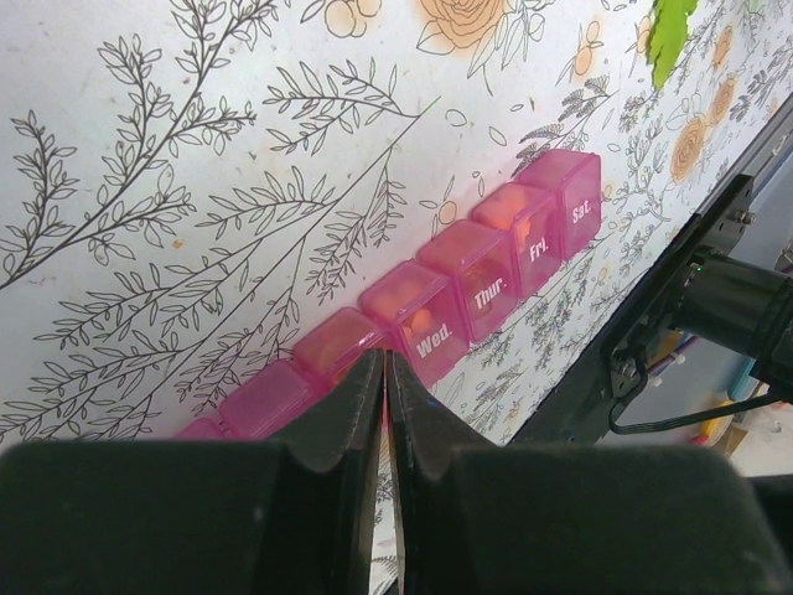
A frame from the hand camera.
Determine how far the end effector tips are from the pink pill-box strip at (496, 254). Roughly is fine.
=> roughly 6 centimeters
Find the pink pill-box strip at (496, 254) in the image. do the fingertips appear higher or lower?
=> lower
